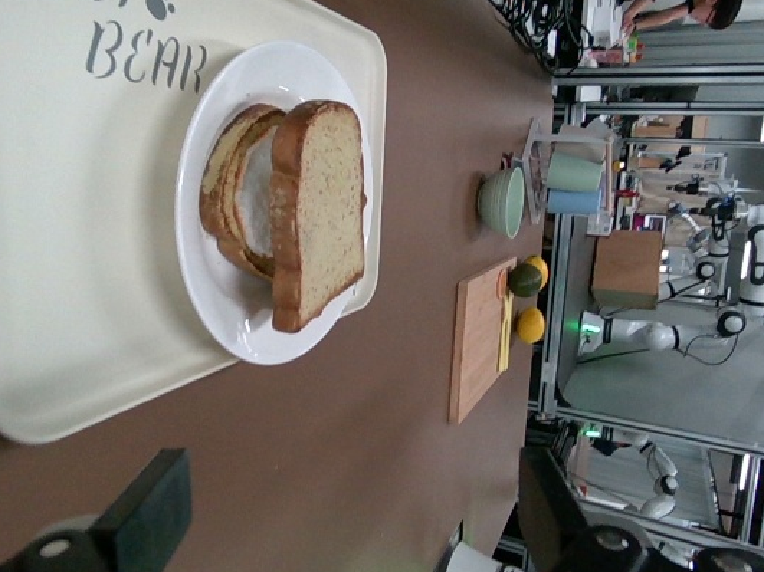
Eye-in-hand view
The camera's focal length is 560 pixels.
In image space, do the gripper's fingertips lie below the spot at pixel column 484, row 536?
no
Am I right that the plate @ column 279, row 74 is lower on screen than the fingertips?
no
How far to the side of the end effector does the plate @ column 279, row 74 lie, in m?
0.071 meters left
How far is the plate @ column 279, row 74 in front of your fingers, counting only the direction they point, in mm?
about 255 millimeters
